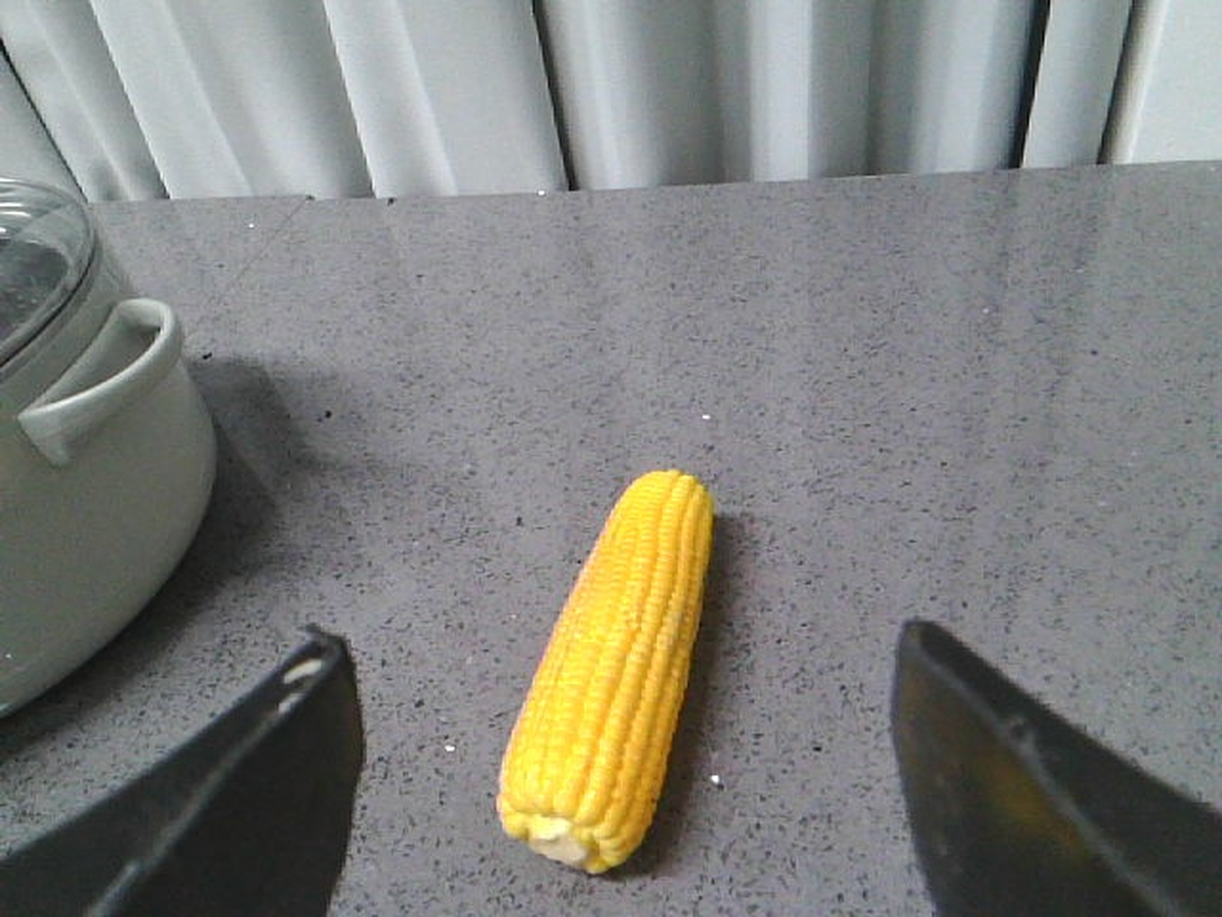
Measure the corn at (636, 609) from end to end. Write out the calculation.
Actual size ≈ 15.3 cm
Edge pixels: (554, 858), (682, 474)
Size in the image = √((682 − 554)² + (858 − 474)²) = 405 px
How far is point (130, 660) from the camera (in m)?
0.395
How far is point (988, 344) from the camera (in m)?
0.478
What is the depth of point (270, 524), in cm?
44.8
